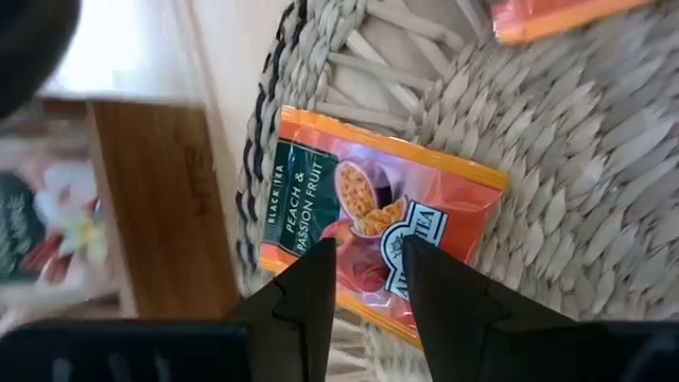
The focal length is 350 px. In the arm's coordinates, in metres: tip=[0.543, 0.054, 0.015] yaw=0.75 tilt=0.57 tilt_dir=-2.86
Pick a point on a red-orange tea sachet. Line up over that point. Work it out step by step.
Red-orange tea sachet: pixel (370, 229)
Spot straight below the gripper: (373, 254)
Offset right in the image ≈ 0.000 m
Offset up in the image ≈ 0.008 m
Image right, in the arm's axes = (cos(yaw), sin(yaw)) = (cos(0.75), sin(0.75)) = (0.732, 0.682)
Image up, in the arm's axes = (-sin(yaw), cos(yaw)) = (-0.682, 0.732)
Move = offset right · image right + offset up · image up = 0.000 · (0.732, 0.682) + 0.008 · (-0.682, 0.732) = (-0.005, 0.006) m
Goal = tip + move = (0.543, 0.054) + (-0.005, 0.006) = (0.538, 0.060) m
Length of the move = √((-0.005)² + 0.006²) = 0.008 m
Lined up before moving (within 0.02 m)? 0.008 < 0.02, so yes
